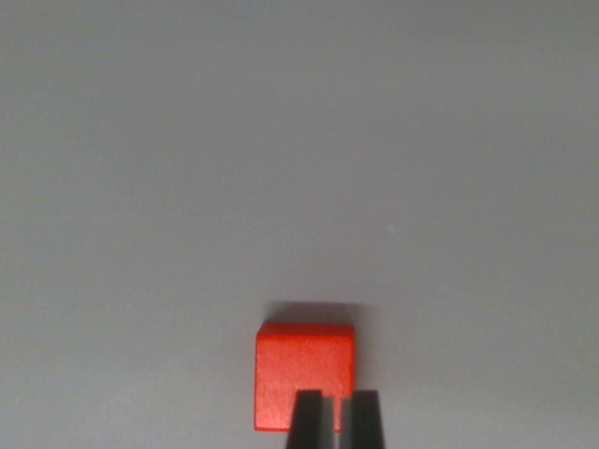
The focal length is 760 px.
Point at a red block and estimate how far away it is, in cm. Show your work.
Location: (297, 356)
Edge pixels: (255, 377), (353, 377)
Apparent size = 353 - 255 = 98 px
Real size ≈ 4.4 cm
Depth = focal length * real size / apparent size = 760 * 4.4 / 98 = 34.1 cm
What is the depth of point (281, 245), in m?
0.359
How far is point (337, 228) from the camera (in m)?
0.358
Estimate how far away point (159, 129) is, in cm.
35.9
